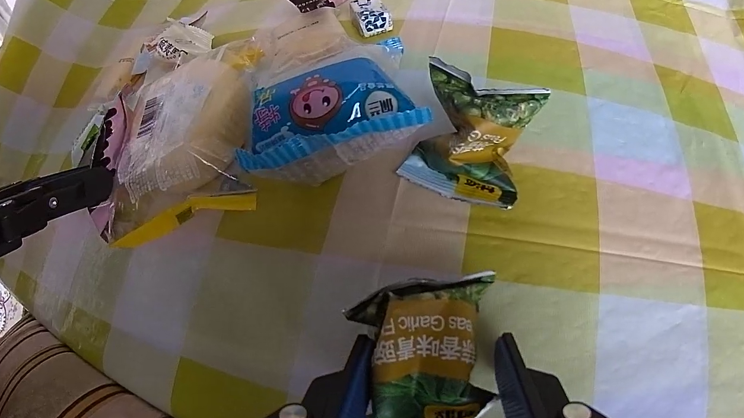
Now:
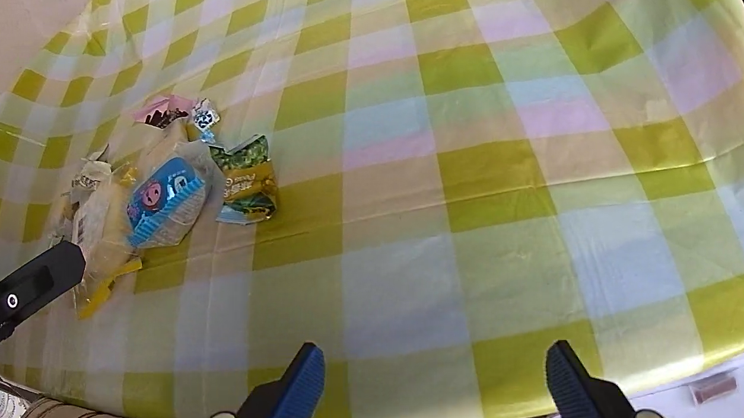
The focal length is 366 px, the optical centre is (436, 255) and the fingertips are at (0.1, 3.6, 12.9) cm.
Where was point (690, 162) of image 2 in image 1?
out of view
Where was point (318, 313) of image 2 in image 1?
[563, 369]
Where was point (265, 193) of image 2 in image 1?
[500, 167]
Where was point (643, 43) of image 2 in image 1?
out of view
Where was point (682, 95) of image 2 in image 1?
out of view
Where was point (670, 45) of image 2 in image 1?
out of view
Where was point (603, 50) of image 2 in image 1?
out of view
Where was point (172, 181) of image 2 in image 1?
[365, 95]
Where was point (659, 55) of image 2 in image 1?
out of view
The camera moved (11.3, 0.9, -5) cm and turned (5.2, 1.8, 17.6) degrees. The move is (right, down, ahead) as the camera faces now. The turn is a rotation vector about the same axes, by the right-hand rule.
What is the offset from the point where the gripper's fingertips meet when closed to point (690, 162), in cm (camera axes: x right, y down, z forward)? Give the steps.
Same point in image 1: out of view, so can't triangulate
Depth ≈ 18.4 cm
Right of the camera ≈ 16.0 cm
Down from the camera ≈ -5.9 cm
From the fingertips = (right, down, depth) − fingertips = (16.0, -5.9, 18.4) − (0.1, 3.6, 12.9) = (15.9, -9.5, 5.5) cm
Between the fingers? no
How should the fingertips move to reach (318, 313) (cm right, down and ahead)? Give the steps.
Same point in image 1: (563, 369)
Lens distortion: small
With the camera's turn undone = (563, 369) rotated by (-5.2, -1.8, -17.6) degrees = (588, 361)
Shift in x = 588 − 318 = 270 px
Pixels from centre = 588 − 436 = 152 px
Depth = (focal length × move right − pixels from centre × move ahead) ÷ shift = (366 × 11.3 − 152 × (-5)) ÷ 270 = (4135.8 − (-760)) ÷ 270 = 4895.8 ÷ 270 = 18.1 cm
Right of the camera ≈ -6.1 cm
Down from the camera ≈ 3.0 cm
From the fingertips = (right, down, depth) − fingertips = (-6.1, 3.0, 18.1) − (0.1, 3.6, 12.9) = (-6.2, -0.6, 5.2) cm
Between the fingers? no
